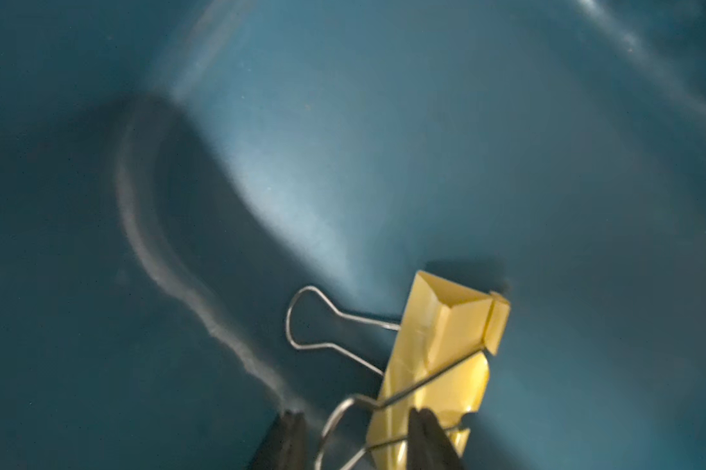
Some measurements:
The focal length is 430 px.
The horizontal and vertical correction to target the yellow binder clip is 24 millimeters right and 8 millimeters up.
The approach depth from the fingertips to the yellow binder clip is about 24 millimeters.
